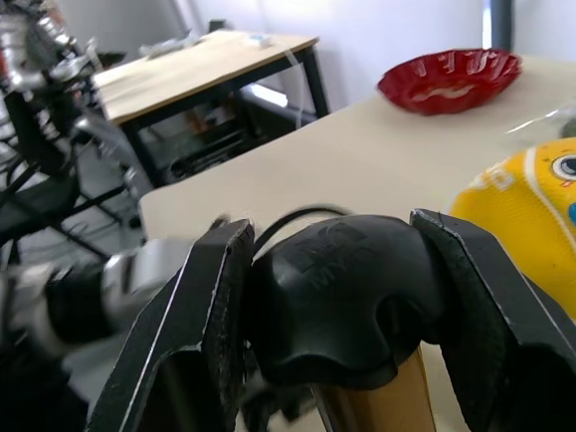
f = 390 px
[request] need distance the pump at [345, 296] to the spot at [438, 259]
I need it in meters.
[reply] 0.022 m
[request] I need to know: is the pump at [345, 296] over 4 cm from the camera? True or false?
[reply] True
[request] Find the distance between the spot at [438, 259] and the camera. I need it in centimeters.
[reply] 7.9 cm
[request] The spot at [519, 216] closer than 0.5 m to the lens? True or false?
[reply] True
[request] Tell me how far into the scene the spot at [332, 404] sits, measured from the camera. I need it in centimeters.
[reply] 8.0 cm
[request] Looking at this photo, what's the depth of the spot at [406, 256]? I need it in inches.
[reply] 3.0 in
